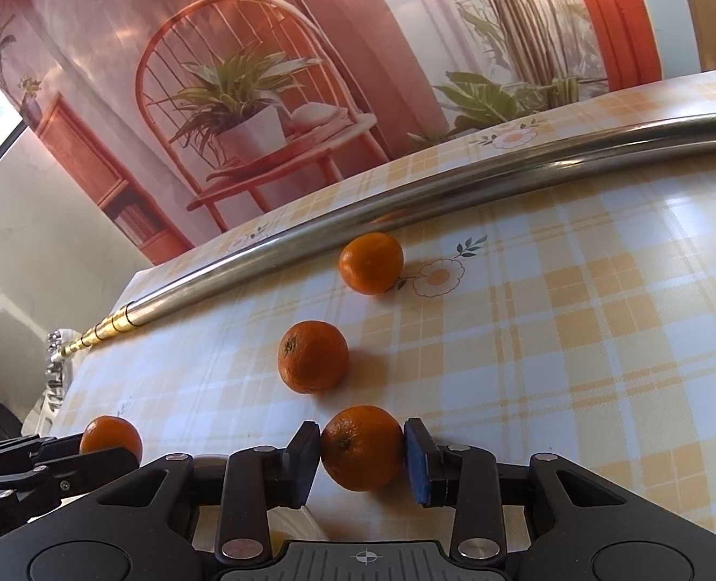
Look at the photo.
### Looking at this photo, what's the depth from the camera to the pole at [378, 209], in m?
0.273 m

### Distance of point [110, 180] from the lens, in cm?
81.3 cm

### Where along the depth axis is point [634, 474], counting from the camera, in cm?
10.6 cm

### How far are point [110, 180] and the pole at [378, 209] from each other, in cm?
84.3 cm

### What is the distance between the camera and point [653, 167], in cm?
19.7 cm

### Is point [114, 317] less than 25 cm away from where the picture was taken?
no

